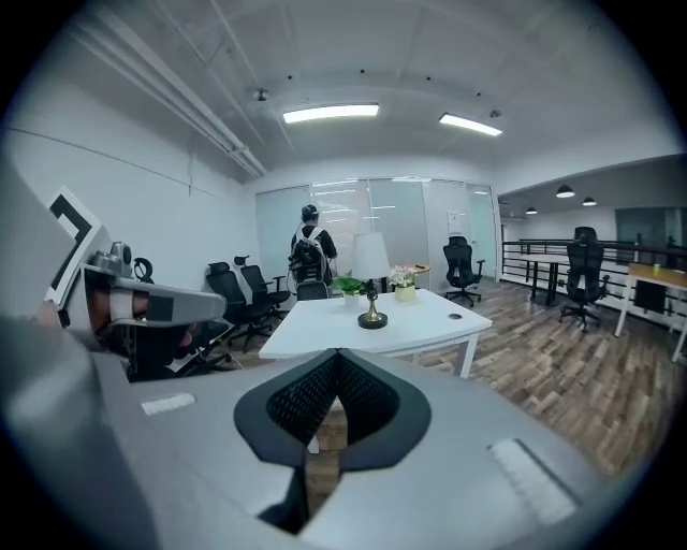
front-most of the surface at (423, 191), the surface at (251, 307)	surface at (251, 307)
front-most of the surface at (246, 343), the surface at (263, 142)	surface at (246, 343)
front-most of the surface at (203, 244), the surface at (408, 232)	surface at (203, 244)
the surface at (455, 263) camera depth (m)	2.32
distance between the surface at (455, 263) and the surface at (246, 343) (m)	3.21
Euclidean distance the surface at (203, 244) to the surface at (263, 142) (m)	2.20
